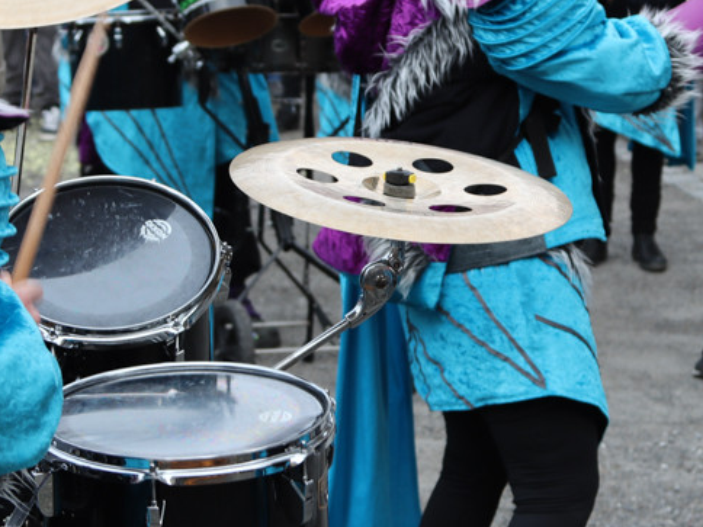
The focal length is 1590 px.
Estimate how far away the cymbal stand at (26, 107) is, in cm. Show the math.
Endpoints: (32, 29), (15, 194)
Actual size ≈ 27.7 cm
Size in pixels = √((32 - 15)² + (194 - 29)²) = 166 px
Distance from the camera = focal length · actual size / size in pixels = 1590 · 27.7 / 166 = 265.3 cm
